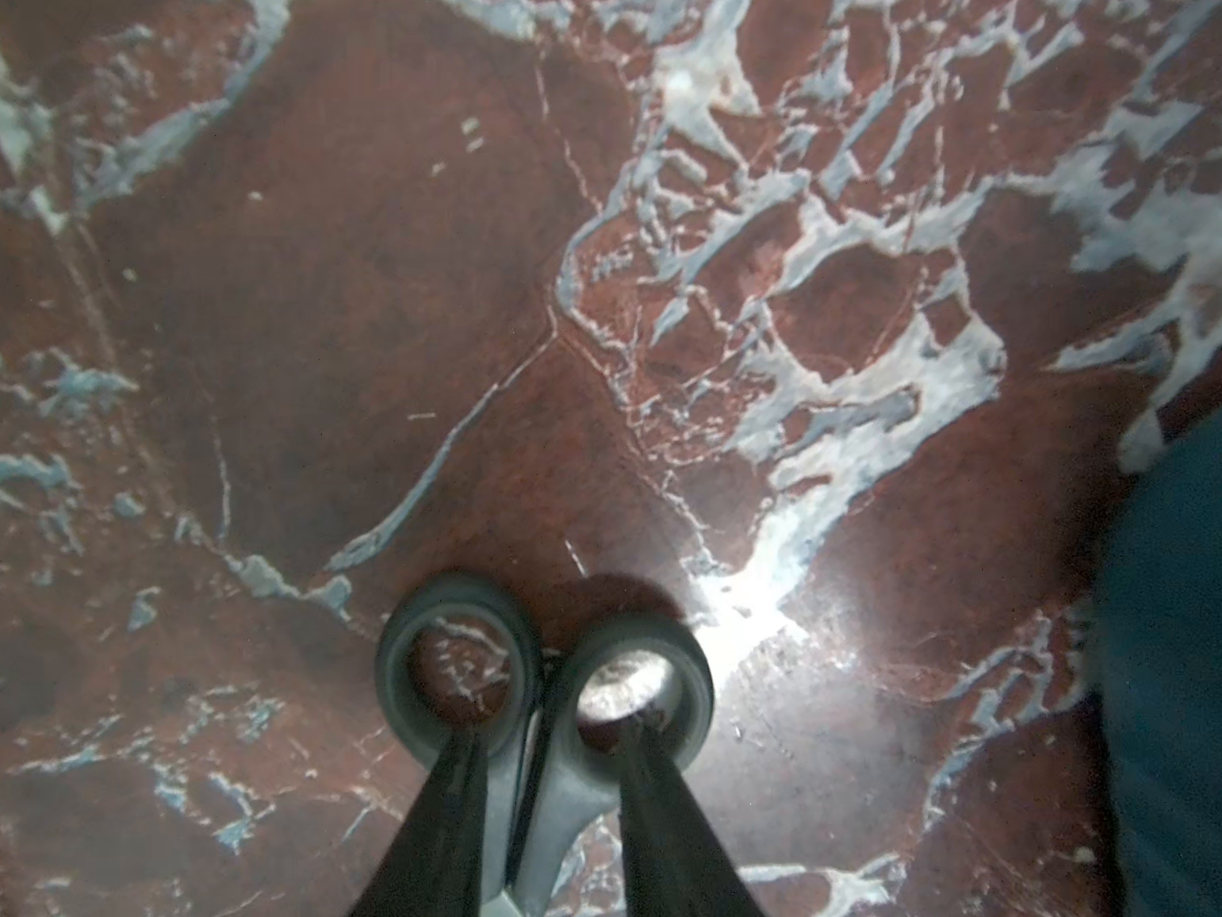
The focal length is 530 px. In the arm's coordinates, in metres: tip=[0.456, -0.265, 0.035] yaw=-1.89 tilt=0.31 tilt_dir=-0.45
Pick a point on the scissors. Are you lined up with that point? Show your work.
Scissors: pixel (554, 781)
Going straight down, the gripper lands at: (550, 718)
Offset right in the image ≈ 0.001 m
Offset up in the image ≈ -0.011 m
Image right, in the arm's axes = (cos(yaw), sin(yaw)) = (cos(-1.89), sin(-1.89)) = (-0.314, -0.949)
Image up, in the arm's axes = (-sin(yaw), cos(yaw)) = (0.949, -0.314)
Move = offset right × image right + offset up × image up = 0.001 × (-0.314, -0.949) + (-0.011) × (0.949, -0.314) = (-0.011, 0.003) m
Target = tip + move = (0.456, -0.265) + (-0.011, 0.003) = (0.445, -0.262) m
Length of the move = √((-0.011)² + 0.003²) = 0.011 m
Lined up (within 0.02 m)? 0.011 < 0.02, so yes
